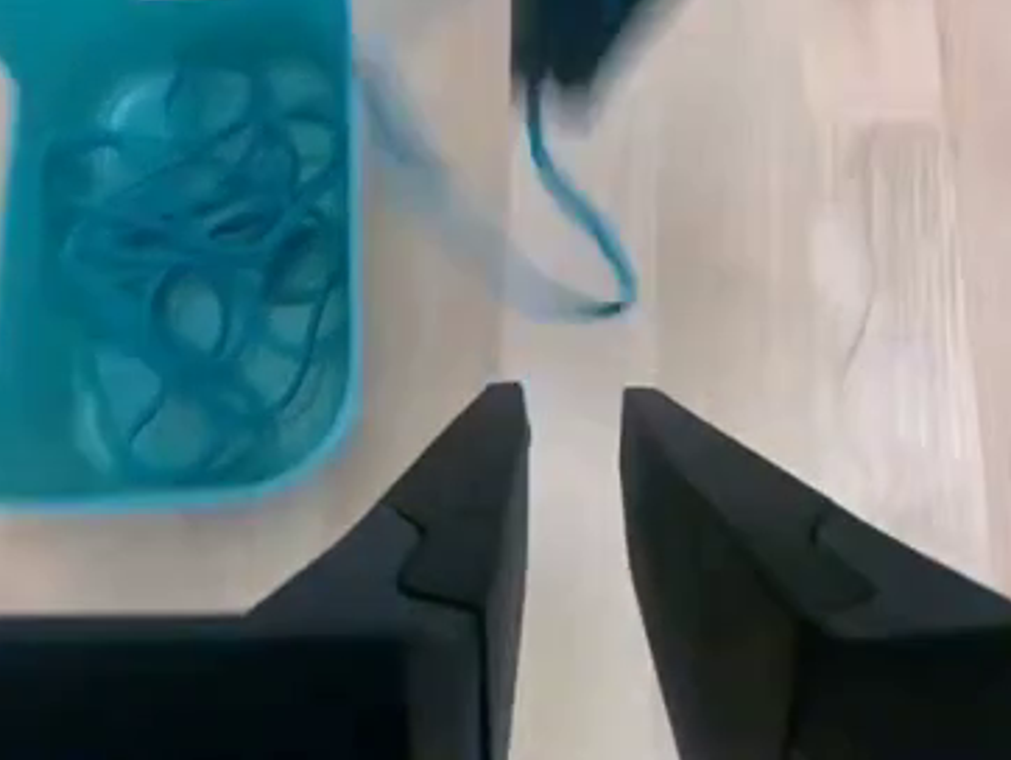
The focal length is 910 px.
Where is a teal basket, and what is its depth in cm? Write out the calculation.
Location: (90, 431)
Endpoints: (4, 219), (358, 219)
Span in the image = 358 - 4 = 354 px
Physical span ≈ 9.9 cm
Distance = focal length · physical span / span in the image = 910 · 9.9 / 354 = 25.4 cm
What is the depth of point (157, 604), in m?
0.252
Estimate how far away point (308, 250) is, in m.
0.279
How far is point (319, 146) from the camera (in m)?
0.289
